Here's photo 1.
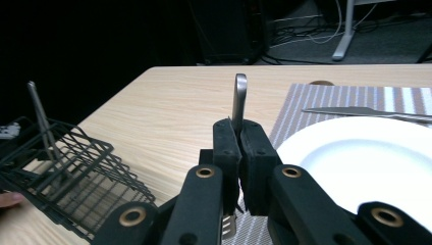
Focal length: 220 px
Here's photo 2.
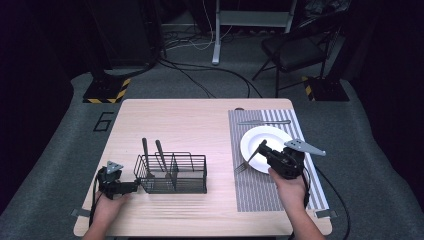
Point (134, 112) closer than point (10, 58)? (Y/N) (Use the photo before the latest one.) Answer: Y
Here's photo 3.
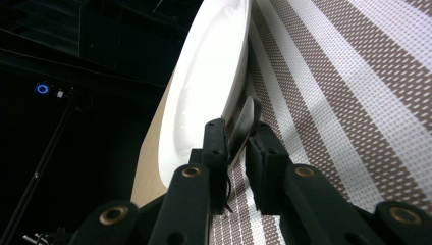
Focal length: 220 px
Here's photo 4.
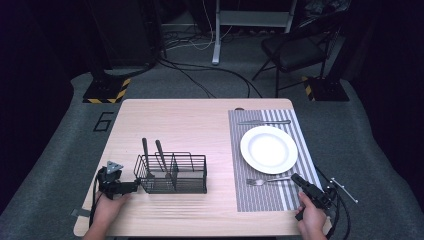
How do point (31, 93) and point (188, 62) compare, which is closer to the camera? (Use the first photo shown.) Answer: point (31, 93)
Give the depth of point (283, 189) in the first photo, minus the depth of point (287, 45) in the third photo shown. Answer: -0.089 metres
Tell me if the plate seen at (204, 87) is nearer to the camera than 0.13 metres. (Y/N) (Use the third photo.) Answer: N
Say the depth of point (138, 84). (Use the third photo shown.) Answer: roughly 1.842 metres
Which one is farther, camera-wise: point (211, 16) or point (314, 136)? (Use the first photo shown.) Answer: point (211, 16)
